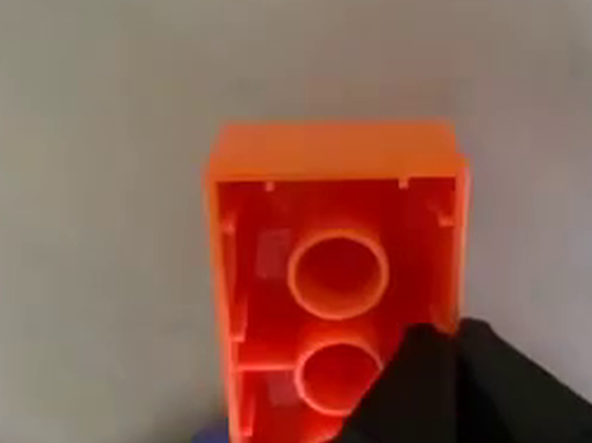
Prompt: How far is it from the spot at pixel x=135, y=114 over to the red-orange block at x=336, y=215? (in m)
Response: ~0.045 m

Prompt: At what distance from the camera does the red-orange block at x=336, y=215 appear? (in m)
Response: ~0.100 m

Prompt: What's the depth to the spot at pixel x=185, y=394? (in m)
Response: ~0.144 m

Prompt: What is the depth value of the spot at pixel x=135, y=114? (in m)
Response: ~0.128 m

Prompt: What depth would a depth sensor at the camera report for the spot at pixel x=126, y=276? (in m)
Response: ~0.138 m

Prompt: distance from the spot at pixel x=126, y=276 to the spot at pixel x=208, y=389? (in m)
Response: ~0.026 m

